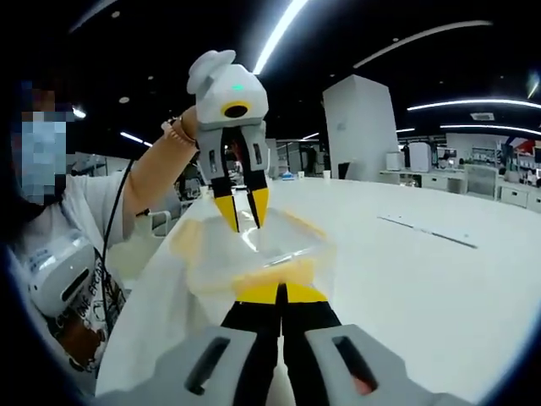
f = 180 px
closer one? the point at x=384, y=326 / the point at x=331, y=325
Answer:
the point at x=331, y=325
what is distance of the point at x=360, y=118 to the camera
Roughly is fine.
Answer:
2558 mm
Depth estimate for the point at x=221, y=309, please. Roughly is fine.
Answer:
178 mm
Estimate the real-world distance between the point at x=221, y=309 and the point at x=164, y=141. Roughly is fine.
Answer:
257 mm
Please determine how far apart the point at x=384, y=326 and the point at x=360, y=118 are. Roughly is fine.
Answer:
3172 mm
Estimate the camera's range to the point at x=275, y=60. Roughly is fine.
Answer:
2172 mm
